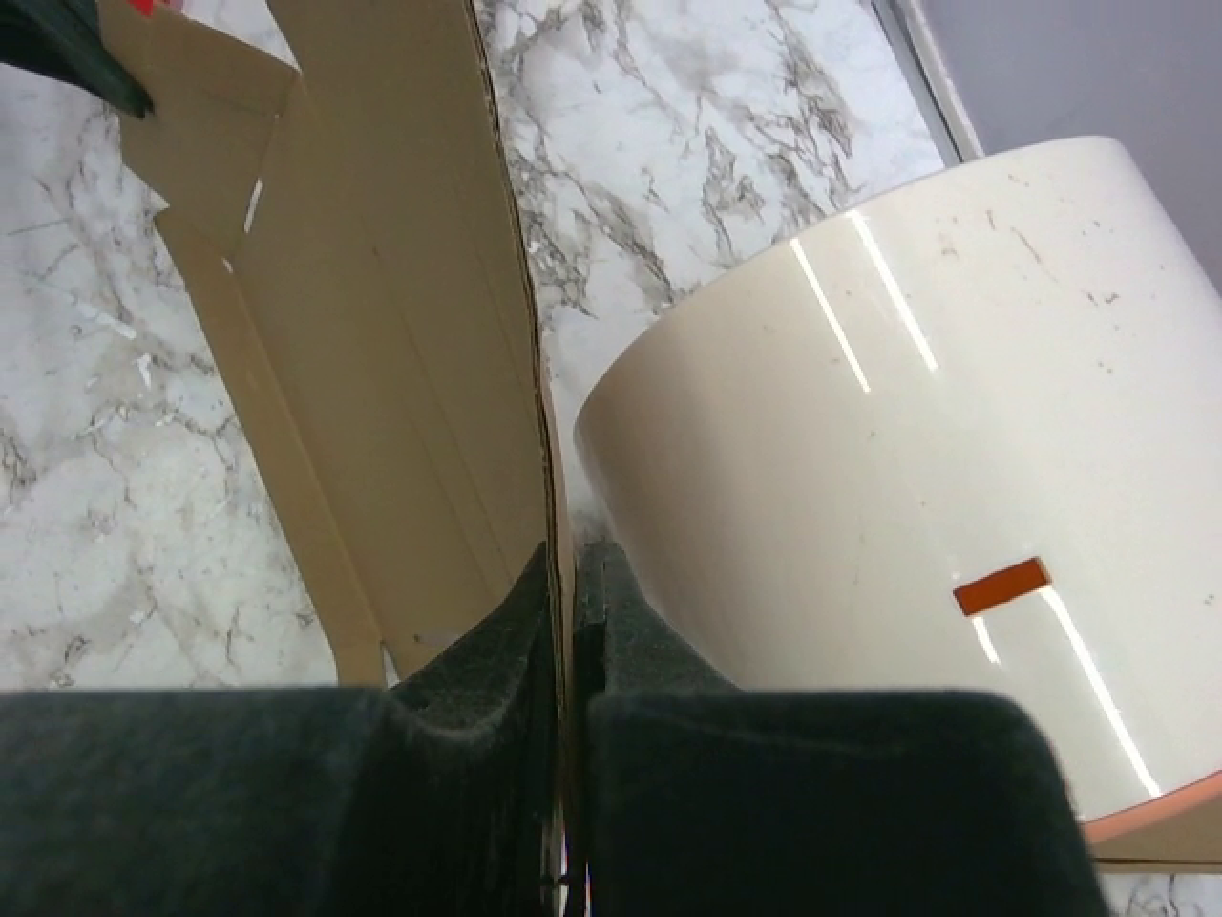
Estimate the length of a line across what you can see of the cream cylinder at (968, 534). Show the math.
Physical span: about 16.2 cm
Edges: (831, 218), (1092, 820)
Span in pixels = sqrt((1092 - 831)^2 + (820 - 218)^2) = 656 px
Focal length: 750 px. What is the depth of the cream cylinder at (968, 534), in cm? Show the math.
Depth = focal length * physical span / span in pixels = 750 * 16.2 / 656 = 18.5 cm
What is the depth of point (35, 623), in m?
0.35
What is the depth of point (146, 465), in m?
0.38
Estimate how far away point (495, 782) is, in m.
0.05
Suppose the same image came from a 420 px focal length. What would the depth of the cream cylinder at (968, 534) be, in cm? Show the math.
Depth = focal length * physical span / span in pixels = 420 * 16.2 / 656 = 10.4 cm
